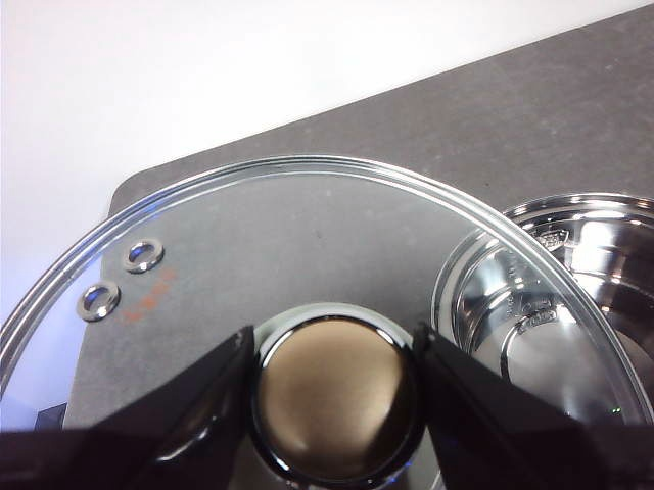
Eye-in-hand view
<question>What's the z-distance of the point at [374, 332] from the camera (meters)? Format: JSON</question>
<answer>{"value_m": 0.116}</answer>
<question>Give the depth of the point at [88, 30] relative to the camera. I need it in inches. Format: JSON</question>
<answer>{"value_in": 26.6}</answer>
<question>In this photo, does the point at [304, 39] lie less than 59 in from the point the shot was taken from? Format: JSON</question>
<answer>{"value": true}</answer>
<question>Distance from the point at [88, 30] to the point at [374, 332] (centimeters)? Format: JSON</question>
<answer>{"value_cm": 74.9}</answer>
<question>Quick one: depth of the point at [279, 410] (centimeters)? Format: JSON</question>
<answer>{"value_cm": 10.8}</answer>
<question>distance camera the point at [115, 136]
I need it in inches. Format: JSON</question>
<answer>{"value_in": 31.9}</answer>
